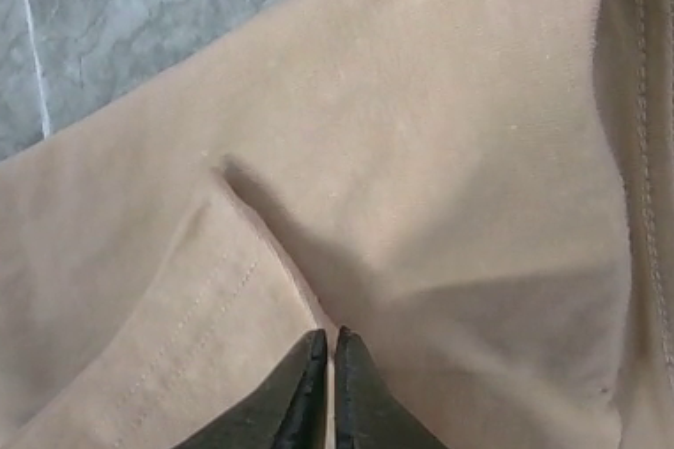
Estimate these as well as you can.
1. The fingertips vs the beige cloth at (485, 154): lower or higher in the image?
Lower.
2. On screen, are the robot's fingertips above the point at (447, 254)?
No.
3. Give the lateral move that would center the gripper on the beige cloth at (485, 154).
Right by 30mm.
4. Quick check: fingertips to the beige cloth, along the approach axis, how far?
20mm.
